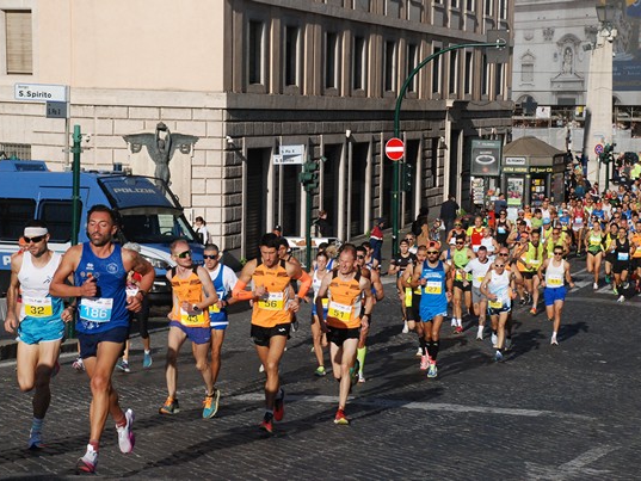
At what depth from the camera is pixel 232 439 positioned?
11.6 meters

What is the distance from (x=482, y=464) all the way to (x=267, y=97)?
23067 mm

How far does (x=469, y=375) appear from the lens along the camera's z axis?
56.2ft

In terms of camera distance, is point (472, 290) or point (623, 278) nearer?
point (472, 290)

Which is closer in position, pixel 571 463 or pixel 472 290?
pixel 571 463

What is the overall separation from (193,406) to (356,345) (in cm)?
187

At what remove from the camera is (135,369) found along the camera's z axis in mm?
16329

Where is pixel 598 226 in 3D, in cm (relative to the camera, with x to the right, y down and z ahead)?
(659, -34, 3022)

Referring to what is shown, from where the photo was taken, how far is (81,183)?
22.3m

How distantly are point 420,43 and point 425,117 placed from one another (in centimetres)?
282

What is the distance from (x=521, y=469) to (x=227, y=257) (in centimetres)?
2117

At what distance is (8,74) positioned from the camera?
107 ft

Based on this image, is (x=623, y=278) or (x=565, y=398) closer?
(x=565, y=398)

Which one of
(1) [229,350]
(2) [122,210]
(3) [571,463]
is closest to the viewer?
(3) [571,463]

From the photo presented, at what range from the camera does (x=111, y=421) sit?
12212 mm

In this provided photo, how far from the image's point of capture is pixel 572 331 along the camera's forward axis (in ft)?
74.7

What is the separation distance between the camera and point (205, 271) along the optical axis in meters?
12.4

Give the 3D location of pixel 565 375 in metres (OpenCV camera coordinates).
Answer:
(3.36, 1.85, 17.50)

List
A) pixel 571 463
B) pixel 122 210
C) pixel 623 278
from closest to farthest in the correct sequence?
1. pixel 571 463
2. pixel 122 210
3. pixel 623 278

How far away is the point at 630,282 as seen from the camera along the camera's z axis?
30512mm

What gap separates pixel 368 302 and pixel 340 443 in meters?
2.73

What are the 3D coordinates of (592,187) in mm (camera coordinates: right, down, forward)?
(12332, -2380, 57807)

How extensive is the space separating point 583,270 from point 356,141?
30.7ft
